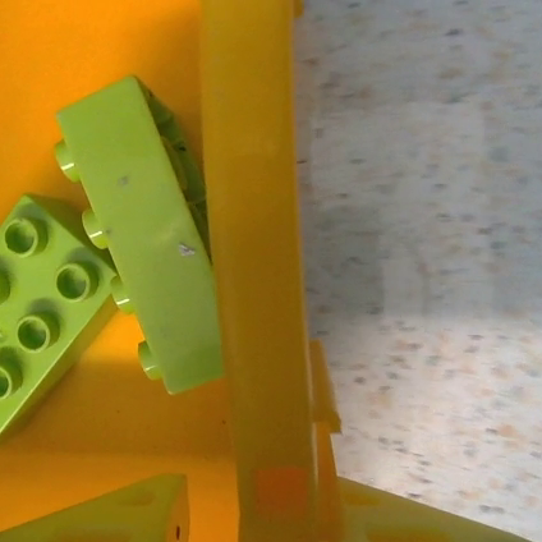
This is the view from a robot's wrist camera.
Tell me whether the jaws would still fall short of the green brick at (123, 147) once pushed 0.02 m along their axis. yes
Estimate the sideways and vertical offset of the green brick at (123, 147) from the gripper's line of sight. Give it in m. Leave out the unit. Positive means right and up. -0.02, 0.06
